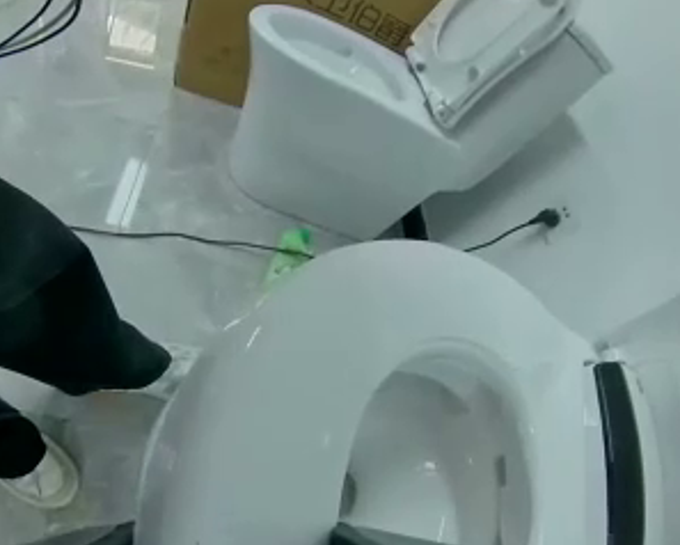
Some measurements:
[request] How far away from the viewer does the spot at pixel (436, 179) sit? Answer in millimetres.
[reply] 827mm
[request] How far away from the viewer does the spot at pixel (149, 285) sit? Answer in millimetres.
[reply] 631mm
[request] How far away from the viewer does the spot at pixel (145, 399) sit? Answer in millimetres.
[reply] 500mm
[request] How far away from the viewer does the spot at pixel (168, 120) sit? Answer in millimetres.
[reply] 914mm
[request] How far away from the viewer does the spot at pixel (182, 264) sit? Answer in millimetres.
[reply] 697mm
